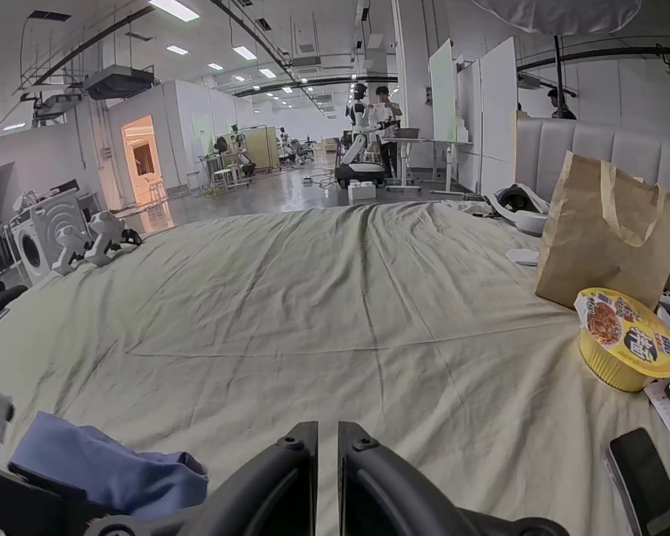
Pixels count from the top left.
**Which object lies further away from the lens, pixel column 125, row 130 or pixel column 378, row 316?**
pixel column 125, row 130

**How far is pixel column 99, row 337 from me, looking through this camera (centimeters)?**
~38.0cm

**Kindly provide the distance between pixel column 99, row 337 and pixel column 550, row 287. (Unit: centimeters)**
~77.6cm

